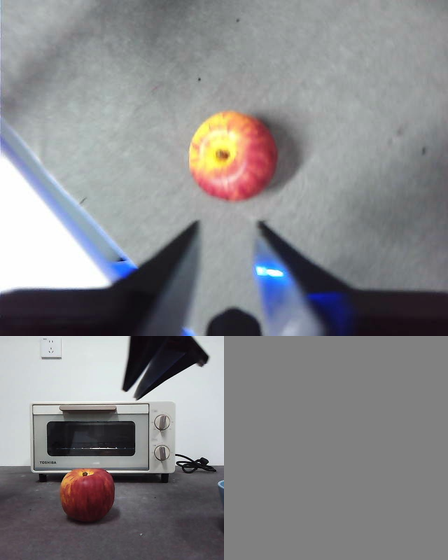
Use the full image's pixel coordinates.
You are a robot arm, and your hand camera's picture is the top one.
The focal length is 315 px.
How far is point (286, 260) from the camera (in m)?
0.095
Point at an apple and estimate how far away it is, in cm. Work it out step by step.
Location: (233, 156)
Edge pixels: (190, 142), (274, 169)
Size in pixels = √((274 - 190)² + (169 - 142)²) = 88 px
True size ≈ 7.3 cm
Distance = focal length · true size / size in pixels = 315 · 7.3 / 88 = 26.1 cm
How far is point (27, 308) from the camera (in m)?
0.053
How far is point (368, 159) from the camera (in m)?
0.280
